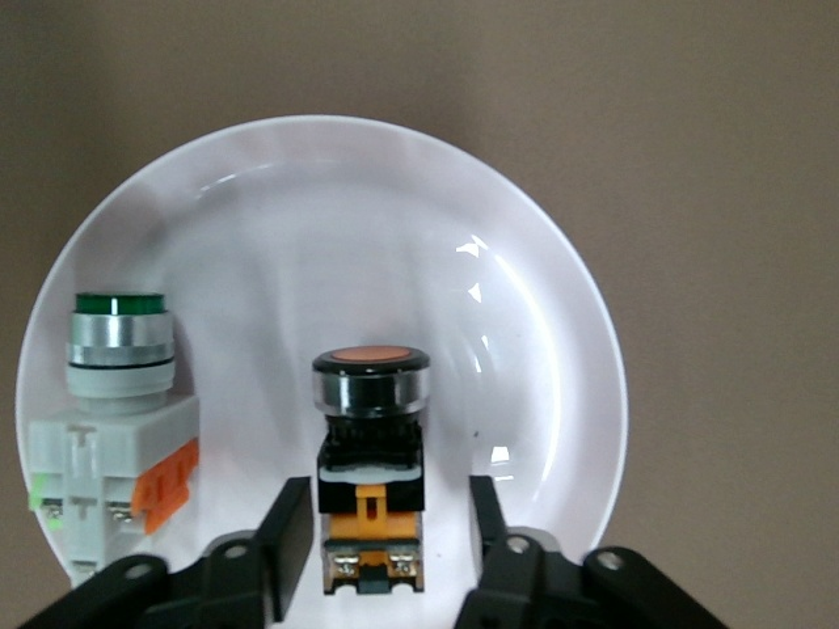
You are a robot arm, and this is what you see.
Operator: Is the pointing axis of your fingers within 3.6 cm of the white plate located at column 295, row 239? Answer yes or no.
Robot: No.
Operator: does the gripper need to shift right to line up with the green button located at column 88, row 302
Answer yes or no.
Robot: No.
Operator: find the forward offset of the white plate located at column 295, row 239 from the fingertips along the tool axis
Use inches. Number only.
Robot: 0.3
